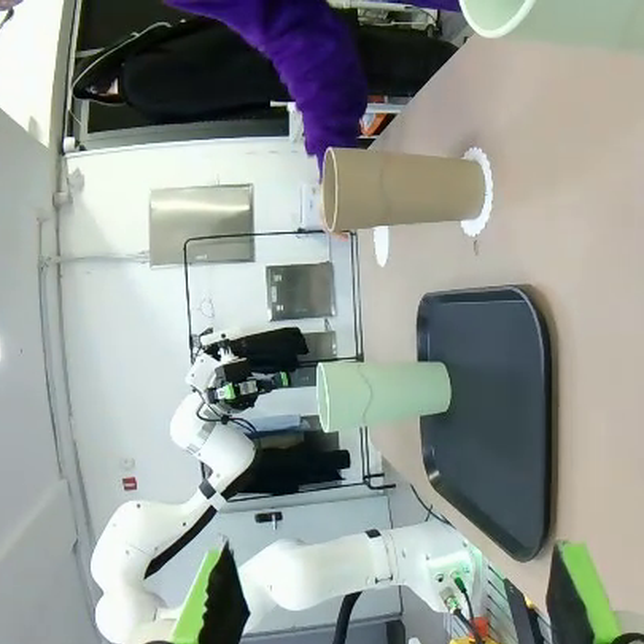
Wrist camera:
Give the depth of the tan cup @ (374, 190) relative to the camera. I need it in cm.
53.3
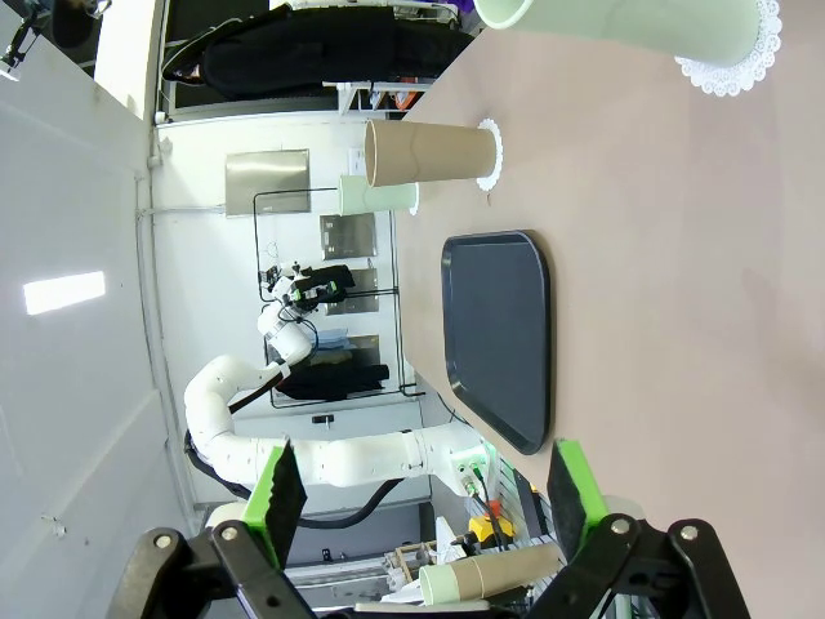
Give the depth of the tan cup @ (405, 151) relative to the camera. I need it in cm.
53.0
